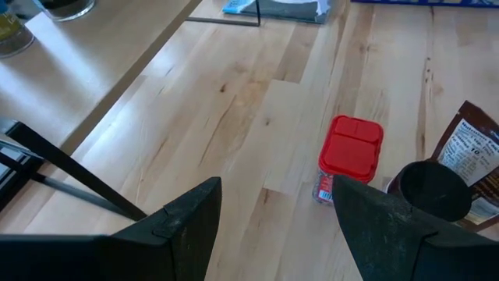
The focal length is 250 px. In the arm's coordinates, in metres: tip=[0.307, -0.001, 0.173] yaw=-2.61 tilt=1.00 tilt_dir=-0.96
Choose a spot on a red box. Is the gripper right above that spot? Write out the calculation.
Red box: at (348, 159)
Going straight down, the gripper lands at: (281, 268)
Error right in the image ≈ 0.063 m
Error up in the image ≈ 0.068 m
Image right, in the arm's axes = (cos(yaw), sin(yaw)) = (cos(-2.61), sin(-2.61)) = (-0.862, -0.507)
Image up, in the arm's axes = (-sin(yaw), cos(yaw)) = (0.507, -0.862)
Move = error right × image right + error up × image up = 0.063 × (-0.862, -0.507) + 0.068 × (0.507, -0.862) = (-0.020, -0.091) m
Goal = tip + move = (0.307, -0.001) + (-0.020, -0.091) = (0.287, -0.092) m
Distance to move = √((-0.020)² + (-0.091)²) = 0.093 m
Lined up (within 0.02 m)? 0.093 ≥ 0.02, so no
